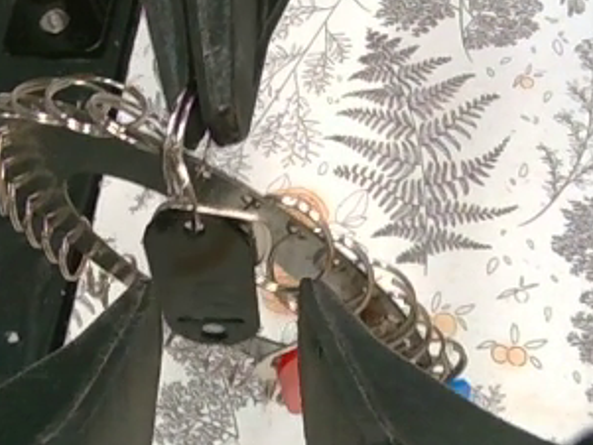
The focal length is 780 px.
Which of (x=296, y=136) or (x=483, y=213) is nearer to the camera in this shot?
(x=483, y=213)

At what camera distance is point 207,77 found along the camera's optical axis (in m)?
0.14

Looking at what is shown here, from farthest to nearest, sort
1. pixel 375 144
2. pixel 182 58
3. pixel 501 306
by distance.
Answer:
1. pixel 375 144
2. pixel 501 306
3. pixel 182 58

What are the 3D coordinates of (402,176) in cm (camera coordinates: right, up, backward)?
(5.8, 2.6, -43.6)

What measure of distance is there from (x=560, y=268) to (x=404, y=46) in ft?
0.53

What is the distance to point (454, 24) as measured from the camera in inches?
18.85

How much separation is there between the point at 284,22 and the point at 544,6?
0.521 feet

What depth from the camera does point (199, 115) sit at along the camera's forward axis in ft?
0.47

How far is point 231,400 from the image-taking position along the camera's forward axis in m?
0.39

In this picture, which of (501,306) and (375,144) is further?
(375,144)

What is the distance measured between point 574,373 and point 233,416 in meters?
0.17

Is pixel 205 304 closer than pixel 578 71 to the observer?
Yes

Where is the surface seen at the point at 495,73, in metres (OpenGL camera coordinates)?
(0.116, 0.087, -0.461)

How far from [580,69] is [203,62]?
0.37 metres

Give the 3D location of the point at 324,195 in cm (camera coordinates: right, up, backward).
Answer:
(1.5, 1.5, -43.4)

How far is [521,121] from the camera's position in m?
0.45

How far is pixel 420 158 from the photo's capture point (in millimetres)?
440

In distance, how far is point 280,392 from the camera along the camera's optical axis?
386 mm

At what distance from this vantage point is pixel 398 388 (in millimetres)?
93

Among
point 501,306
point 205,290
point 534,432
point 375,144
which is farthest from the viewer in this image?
point 375,144

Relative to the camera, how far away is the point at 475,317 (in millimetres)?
398

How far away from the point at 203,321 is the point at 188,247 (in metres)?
0.02

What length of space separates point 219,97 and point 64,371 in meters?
0.06
